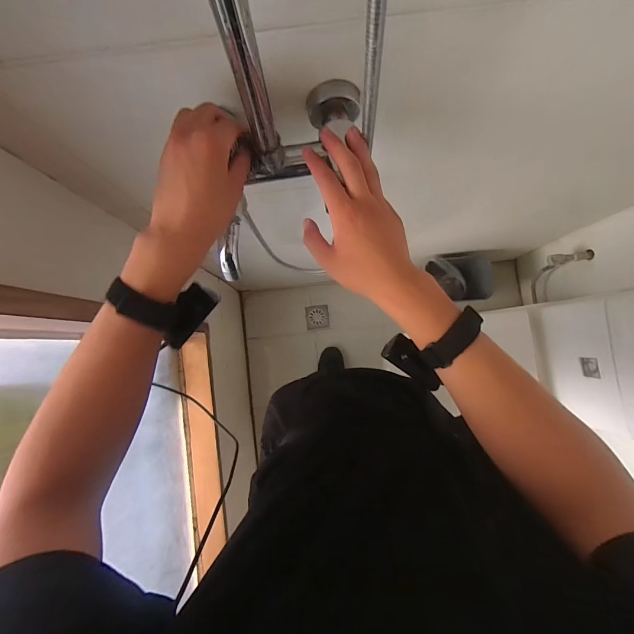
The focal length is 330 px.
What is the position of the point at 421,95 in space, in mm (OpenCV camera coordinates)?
(358, -759, 1137)

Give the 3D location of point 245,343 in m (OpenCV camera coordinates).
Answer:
(-0.309, 0.116, 1.427)

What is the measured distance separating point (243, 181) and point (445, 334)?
0.25 meters

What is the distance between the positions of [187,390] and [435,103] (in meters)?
1.24

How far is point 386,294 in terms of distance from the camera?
33.2cm

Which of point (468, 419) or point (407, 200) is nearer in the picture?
point (468, 419)

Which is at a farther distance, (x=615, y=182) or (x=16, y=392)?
(x=615, y=182)

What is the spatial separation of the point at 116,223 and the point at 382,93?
1022mm

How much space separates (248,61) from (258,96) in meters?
0.04

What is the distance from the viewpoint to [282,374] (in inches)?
56.77

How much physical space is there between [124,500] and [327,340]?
920 mm

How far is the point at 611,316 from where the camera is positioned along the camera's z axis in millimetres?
749

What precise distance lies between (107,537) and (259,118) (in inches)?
29.47

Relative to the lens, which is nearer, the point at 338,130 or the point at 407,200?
the point at 338,130

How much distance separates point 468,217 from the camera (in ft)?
4.43

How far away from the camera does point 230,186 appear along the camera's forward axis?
321 mm

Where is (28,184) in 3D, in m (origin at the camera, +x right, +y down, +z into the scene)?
(-0.379, -0.174, 0.436)

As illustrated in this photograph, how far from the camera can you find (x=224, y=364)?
3.692 ft

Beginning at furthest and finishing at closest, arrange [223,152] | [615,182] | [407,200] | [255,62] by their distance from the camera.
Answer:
[407,200]
[615,182]
[223,152]
[255,62]

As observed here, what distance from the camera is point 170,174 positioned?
0.29 m

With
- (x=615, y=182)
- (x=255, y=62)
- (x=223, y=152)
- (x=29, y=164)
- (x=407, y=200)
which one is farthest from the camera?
(x=407, y=200)

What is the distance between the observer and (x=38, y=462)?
0.826 feet

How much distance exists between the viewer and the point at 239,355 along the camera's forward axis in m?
1.32
